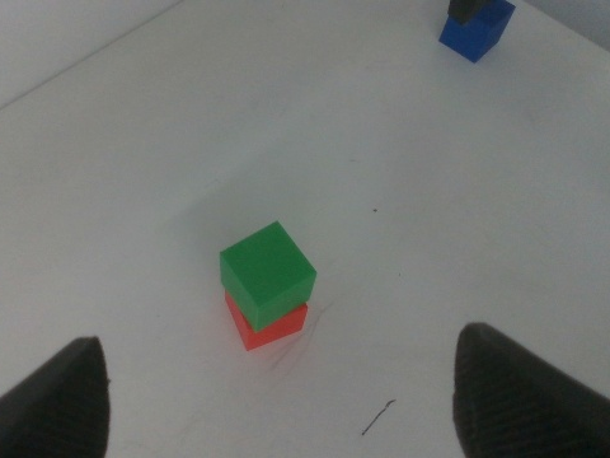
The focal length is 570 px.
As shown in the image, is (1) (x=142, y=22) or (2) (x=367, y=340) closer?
(2) (x=367, y=340)

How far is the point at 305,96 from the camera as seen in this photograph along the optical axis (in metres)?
0.65

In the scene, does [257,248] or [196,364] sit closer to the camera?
[257,248]

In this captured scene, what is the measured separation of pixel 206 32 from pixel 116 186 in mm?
239

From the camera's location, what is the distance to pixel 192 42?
2.214 feet

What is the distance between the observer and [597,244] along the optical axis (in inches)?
22.15

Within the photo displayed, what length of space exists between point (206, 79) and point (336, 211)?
225mm

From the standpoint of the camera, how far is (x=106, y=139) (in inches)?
23.28

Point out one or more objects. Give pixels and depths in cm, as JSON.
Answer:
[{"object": "blue cube", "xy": [477, 29], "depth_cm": 65.5}, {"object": "green cube", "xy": [267, 266], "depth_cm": 40.7}]

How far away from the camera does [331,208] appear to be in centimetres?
56.6

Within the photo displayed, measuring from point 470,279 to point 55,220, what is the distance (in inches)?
15.43

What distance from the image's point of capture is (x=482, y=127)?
62.7cm

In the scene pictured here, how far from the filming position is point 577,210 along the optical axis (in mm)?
580

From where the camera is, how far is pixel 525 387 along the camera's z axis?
0.305 ft

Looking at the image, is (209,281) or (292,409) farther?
(209,281)

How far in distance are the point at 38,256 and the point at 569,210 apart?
0.51 m

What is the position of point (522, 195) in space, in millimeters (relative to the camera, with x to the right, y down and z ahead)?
(213, -33, 584)

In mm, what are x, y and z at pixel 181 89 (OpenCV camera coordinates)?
(-138, -156, 636)
